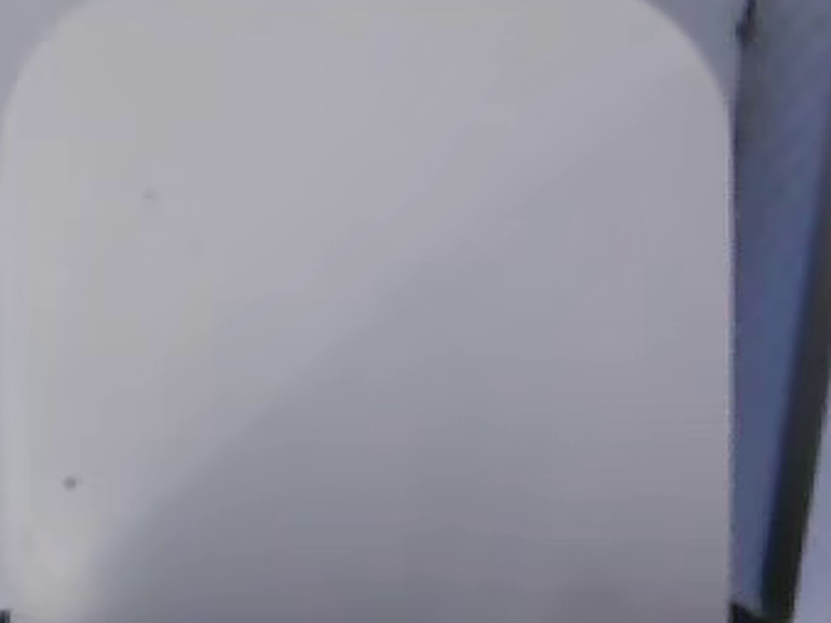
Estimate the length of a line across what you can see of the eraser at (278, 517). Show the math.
Real size ≈ 5.9 cm
Endpoints: (11, 517), (726, 517)
Size in pixels = 726 − 11 = 715 px
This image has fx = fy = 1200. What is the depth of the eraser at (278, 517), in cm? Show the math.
Depth = focal length × real size / size in pixels = 1200 × 5.9 / 715 = 9.9 cm
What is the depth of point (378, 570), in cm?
9.9
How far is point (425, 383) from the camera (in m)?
0.098
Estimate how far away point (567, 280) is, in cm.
9.8
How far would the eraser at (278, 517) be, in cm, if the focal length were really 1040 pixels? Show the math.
Depth = focal length × real size / size in pixels = 1040 × 5.9 / 715 = 8.6 cm
